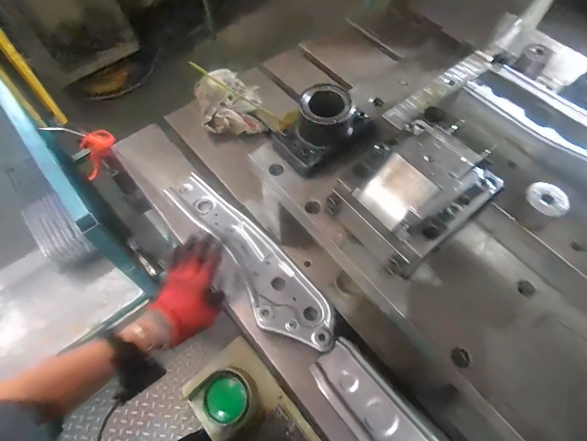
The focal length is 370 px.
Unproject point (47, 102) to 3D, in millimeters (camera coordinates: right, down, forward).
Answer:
(-460, -221, 686)

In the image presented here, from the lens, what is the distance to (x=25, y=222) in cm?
128.4

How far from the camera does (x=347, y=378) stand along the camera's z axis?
0.512 meters

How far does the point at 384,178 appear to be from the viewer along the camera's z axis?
0.400 m

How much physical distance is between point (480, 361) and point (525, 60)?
16.01 inches

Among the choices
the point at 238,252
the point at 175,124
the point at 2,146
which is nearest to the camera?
the point at 238,252

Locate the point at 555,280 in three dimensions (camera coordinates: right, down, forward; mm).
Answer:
(292, 67, 409)

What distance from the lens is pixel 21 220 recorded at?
4.190 feet

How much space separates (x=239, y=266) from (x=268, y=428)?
26.2 centimetres

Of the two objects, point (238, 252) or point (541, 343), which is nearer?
point (541, 343)

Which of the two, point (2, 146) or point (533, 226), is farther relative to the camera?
point (2, 146)

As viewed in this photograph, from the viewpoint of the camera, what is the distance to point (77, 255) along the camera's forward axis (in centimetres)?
109.7

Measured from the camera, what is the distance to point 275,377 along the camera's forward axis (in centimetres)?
60.1

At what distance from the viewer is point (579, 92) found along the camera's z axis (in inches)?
19.87

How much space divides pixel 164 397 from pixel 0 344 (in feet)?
2.082

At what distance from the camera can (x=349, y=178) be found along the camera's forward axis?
1.416 ft

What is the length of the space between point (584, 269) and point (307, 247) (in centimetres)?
38.2

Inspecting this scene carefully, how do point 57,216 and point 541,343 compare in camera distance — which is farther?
point 57,216

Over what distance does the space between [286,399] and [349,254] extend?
0.923 feet

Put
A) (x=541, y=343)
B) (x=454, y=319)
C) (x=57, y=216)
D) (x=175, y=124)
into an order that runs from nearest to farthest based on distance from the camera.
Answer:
(x=541, y=343), (x=454, y=319), (x=175, y=124), (x=57, y=216)

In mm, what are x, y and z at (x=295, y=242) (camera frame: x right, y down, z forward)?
(3, 38, 647)

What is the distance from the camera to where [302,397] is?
1.900 ft

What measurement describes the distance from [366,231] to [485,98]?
0.243m
